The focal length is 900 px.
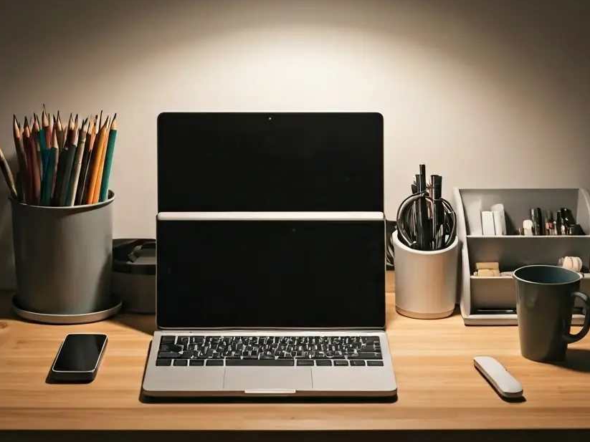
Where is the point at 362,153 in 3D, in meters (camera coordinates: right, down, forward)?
(0.11, -0.11, 1.43)

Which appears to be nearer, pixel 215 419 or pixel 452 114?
pixel 215 419

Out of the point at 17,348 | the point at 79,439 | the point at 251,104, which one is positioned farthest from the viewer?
the point at 251,104

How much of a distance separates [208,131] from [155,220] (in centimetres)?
30

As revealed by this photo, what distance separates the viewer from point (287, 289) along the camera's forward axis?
1408 millimetres

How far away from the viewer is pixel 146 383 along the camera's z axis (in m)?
1.20

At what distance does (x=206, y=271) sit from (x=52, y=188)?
28 cm

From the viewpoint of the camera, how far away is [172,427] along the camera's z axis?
1.11m

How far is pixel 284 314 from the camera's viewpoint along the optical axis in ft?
4.63

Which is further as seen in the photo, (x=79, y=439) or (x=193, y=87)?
(x=193, y=87)

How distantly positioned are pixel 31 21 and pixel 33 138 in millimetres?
272

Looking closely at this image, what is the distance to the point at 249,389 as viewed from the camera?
1191 millimetres

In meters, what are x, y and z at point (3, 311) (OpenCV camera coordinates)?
(-0.50, 0.15, 1.52)

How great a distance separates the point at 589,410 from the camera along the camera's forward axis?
3.81 feet

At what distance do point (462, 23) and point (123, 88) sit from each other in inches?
23.9

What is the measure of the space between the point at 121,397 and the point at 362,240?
0.44 meters

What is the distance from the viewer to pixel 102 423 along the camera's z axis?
1113mm

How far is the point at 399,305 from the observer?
1503mm

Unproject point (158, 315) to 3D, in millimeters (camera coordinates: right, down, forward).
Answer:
(-213, 148, 1407)

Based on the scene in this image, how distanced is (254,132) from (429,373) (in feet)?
1.53

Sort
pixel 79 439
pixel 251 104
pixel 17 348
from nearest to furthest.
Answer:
1. pixel 79 439
2. pixel 17 348
3. pixel 251 104

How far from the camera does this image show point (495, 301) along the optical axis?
1490mm

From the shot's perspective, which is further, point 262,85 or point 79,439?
point 262,85
